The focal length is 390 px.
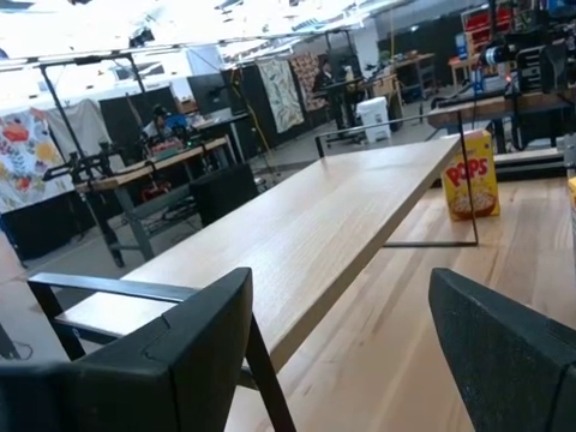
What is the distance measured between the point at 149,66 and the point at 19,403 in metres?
4.453

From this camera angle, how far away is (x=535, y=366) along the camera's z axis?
0.061 meters

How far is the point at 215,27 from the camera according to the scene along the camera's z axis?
13.481 feet

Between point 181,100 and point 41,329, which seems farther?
point 181,100

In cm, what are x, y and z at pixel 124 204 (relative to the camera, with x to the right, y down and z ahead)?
(-134.3, -9.3, 327.7)

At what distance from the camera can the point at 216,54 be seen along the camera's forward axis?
4.218 m

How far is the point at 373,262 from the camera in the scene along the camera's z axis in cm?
54.4

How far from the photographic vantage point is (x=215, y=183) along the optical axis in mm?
3394

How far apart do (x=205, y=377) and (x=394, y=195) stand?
27.7cm

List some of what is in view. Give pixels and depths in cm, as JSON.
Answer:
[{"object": "shelf", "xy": [321, 228], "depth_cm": 30.0}]

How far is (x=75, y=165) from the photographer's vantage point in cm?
350.7

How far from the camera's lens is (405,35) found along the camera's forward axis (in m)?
4.049

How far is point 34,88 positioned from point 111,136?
120.8cm

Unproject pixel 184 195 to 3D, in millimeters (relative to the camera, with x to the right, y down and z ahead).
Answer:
(-904, -183, 3469)

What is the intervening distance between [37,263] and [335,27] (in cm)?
430.8

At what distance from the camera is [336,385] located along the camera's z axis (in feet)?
1.131

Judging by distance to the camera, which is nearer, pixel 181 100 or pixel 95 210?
pixel 95 210

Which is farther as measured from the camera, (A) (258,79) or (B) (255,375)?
(A) (258,79)
